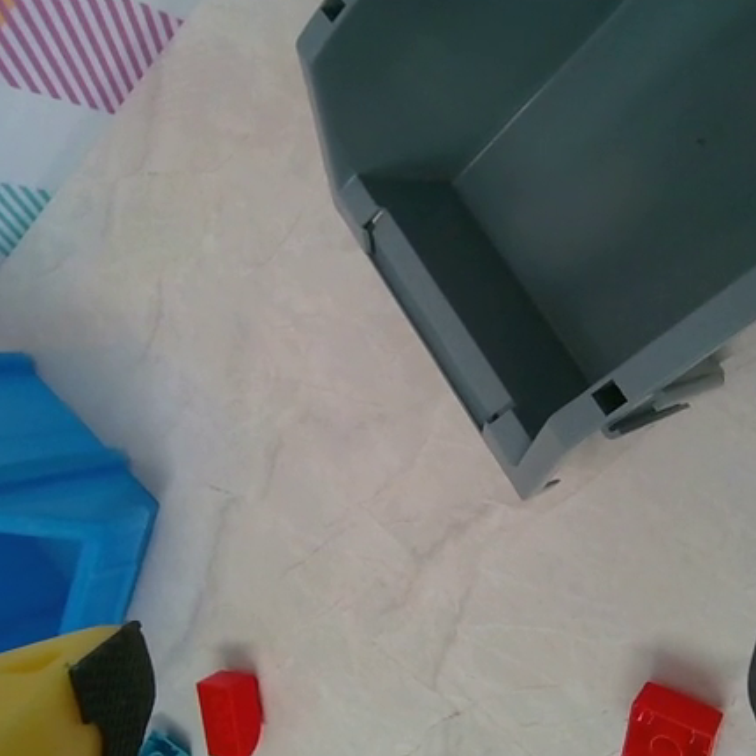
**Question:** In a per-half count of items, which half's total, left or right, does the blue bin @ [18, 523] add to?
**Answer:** left

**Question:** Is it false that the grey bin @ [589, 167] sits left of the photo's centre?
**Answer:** yes

